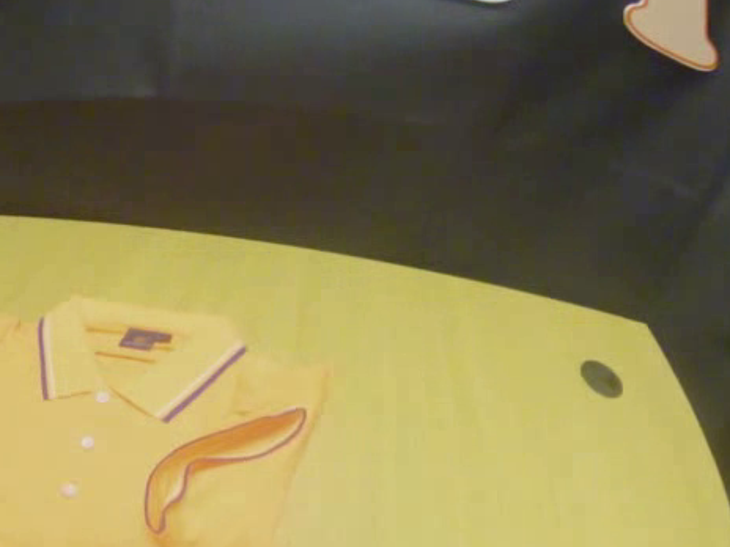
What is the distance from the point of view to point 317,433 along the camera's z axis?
34.7 cm

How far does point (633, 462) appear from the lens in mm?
388

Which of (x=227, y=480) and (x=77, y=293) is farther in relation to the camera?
(x=77, y=293)

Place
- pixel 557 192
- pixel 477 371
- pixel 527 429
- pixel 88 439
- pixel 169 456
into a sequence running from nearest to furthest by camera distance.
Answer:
pixel 169 456 < pixel 88 439 < pixel 527 429 < pixel 477 371 < pixel 557 192

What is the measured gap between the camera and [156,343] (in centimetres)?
39.0

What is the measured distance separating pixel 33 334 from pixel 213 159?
0.29 metres

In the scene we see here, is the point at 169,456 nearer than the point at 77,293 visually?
Yes

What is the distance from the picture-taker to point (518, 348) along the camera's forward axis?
507mm

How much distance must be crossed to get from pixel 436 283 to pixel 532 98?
273 millimetres

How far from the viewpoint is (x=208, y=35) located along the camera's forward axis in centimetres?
45.7

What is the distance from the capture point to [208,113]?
0.51 metres

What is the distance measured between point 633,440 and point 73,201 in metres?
0.70

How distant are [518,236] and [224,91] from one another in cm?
37.5

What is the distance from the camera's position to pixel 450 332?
508mm

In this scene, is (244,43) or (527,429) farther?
(244,43)

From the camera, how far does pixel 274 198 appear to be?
570mm

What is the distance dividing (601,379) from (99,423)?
0.48 metres

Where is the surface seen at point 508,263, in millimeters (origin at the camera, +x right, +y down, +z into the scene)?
(181, -21, 614)

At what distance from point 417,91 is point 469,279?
26.2 centimetres

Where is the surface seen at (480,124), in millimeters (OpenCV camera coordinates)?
(133, -185, 521)

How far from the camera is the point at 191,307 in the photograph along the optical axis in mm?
456

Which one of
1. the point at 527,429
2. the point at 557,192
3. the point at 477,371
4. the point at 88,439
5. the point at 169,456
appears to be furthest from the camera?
the point at 557,192

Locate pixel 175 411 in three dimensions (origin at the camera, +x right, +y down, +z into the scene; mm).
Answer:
(-137, 113, 334)
